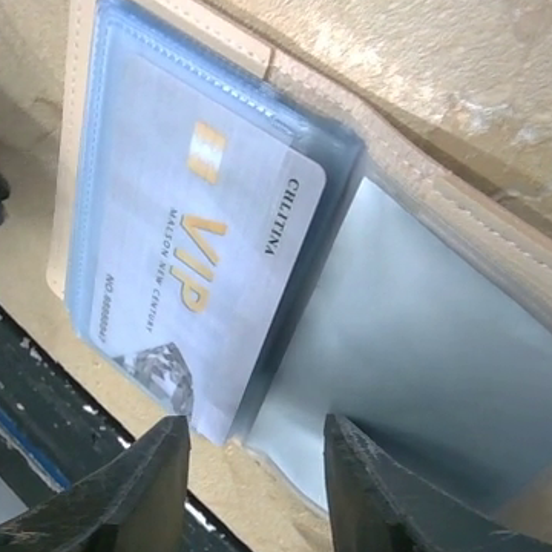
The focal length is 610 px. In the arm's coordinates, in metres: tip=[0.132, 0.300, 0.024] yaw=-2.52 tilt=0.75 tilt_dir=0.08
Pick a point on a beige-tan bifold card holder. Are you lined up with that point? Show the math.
Beige-tan bifold card holder: at (266, 255)
Spot straight below the gripper: (293, 400)
Offset right in the picture ≈ 0.003 m
Offset up in the picture ≈ 0.045 m
Picture right, in the arm's axes = (cos(yaw), sin(yaw)) = (cos(-2.52), sin(-2.52)) = (-0.813, -0.582)
Picture up, in the arm's axes = (-sin(yaw), cos(yaw)) = (0.582, -0.813)
Move = offset right × picture right + offset up × picture up = 0.003 × (-0.813, -0.582) + 0.045 × (0.582, -0.813) = (0.024, -0.038) m
New position = tip + move = (0.132, 0.300) + (0.024, -0.038) = (0.156, 0.262) m
Length of the move = √(0.024² + (-0.038)²) = 0.045 m
Lined up (within 0.02 m)? 0.045 ≥ 0.02, so no
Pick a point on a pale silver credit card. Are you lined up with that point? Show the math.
Pale silver credit card: at (210, 198)
Spot straight below the gripper: (293, 400)
Offset right in the picture ≈ -0.012 m
Offset up in the picture ≈ 0.055 m
Picture right, in the arm's axes = (cos(yaw), sin(yaw)) = (cos(-2.52), sin(-2.52)) = (-0.813, -0.582)
Picture up, in the arm's axes = (-sin(yaw), cos(yaw)) = (0.582, -0.813)
Move = offset right × picture right + offset up × picture up = -0.012 × (-0.813, -0.582) + 0.055 × (0.582, -0.813) = (0.042, -0.038) m
New position = tip + move = (0.132, 0.300) + (0.042, -0.038) = (0.174, 0.262) m
Length of the move = √(0.042² + (-0.038)²) = 0.057 m
Lined up (within 0.02 m)? 0.057 ≥ 0.02, so no
